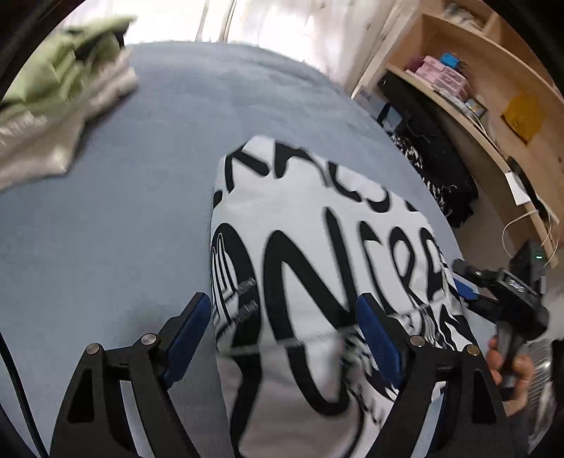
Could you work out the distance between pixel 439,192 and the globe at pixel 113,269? no globe in view
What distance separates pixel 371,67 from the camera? 823 mm
